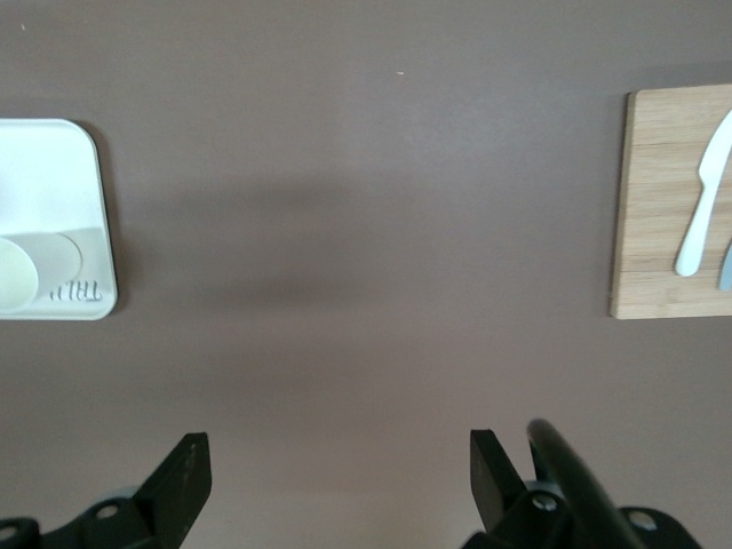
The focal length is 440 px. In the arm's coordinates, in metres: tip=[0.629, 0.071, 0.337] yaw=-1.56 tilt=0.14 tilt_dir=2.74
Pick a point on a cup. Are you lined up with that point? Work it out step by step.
Cup: pixel (39, 262)
Going straight down, the gripper lands at: (371, 257)
Error right in the picture ≈ -0.330 m
Error up in the picture ≈ 0.011 m
Picture right, in the arm's axes = (cos(yaw), sin(yaw)) = (cos(-1.56), sin(-1.56)) = (0.011, -1.000)
Picture up, in the arm's axes = (-sin(yaw), cos(yaw)) = (1.000, 0.011)
Move = error right × picture right + error up × picture up = -0.330 × (0.011, -1.000) + 0.011 × (1.000, 0.011) = (0.007, 0.330) m
Target = tip + move = (0.629, 0.071) + (0.007, 0.330) = (0.636, 0.401) m
Length of the move = √(0.007² + 0.330²) = 0.330 m
Lined up (within 0.02 m)? 0.330 ≥ 0.02, so no
